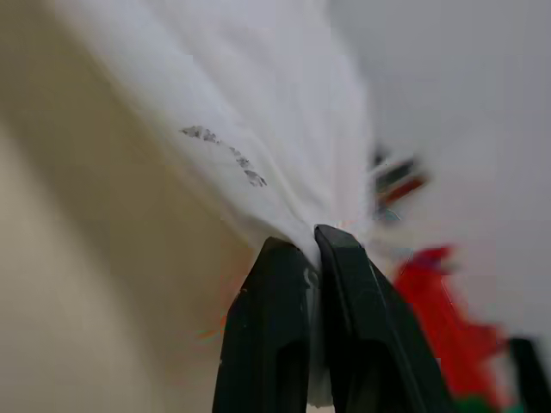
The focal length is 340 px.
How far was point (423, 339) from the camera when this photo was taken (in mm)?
58

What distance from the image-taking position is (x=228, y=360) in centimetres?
5.7

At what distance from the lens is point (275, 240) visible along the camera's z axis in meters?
0.078

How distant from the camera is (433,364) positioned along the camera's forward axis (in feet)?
0.183

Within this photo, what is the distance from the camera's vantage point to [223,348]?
0.192 ft

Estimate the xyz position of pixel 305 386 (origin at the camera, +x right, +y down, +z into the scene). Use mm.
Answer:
(6, 32, 59)

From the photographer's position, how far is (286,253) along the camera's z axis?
7.3 cm

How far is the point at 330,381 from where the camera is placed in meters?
0.069

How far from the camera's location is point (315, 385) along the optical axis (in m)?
0.068

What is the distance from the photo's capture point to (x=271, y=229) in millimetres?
79
